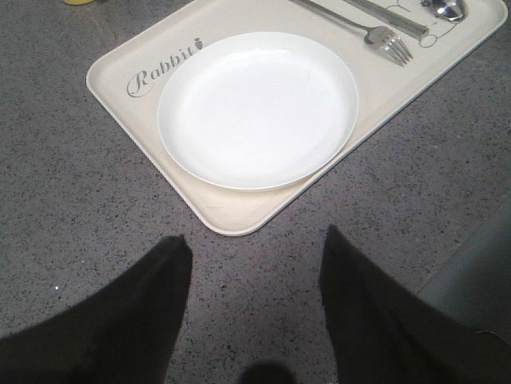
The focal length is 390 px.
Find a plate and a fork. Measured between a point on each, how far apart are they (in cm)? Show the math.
Plate: pixel (259, 108), depth ≈ 37.4 cm
Fork: pixel (382, 36), depth ≈ 40.5 cm
Difference across the image ≈ 14.8 cm
Depth difference = 40.5 - 37.4 = 3.1 cm
Straight-line distance = √(difference across the image² + depth difference²) = √(14.8² + 3.1²) = 15.1 cm
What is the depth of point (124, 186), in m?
0.351
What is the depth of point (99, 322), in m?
0.072
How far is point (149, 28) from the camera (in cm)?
44.0
